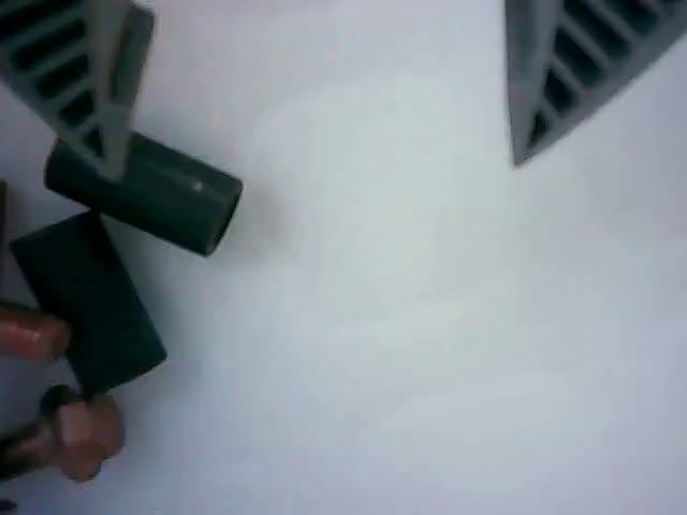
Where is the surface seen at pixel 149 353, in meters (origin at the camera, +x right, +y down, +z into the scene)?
(-0.066, 0.037, 0.177)

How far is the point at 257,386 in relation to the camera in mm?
209

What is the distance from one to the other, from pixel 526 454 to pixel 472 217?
0.333 feet

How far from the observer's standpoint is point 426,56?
217mm

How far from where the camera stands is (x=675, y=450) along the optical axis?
0.202m

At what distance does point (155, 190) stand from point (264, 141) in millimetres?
63

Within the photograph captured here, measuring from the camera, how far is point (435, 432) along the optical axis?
0.206 m

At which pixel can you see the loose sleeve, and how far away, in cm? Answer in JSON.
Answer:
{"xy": [145, 193], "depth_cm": 17.0}

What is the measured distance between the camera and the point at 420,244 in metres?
0.211

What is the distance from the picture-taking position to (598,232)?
210 millimetres

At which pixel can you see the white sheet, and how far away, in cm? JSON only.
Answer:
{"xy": [429, 323], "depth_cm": 20.9}

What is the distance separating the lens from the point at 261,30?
220mm

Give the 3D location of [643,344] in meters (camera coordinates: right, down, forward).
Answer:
(0.131, 0.039, 0.205)

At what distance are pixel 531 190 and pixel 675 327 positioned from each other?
0.271 ft

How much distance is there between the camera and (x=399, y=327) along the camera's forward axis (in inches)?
8.23

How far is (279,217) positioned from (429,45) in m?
0.101
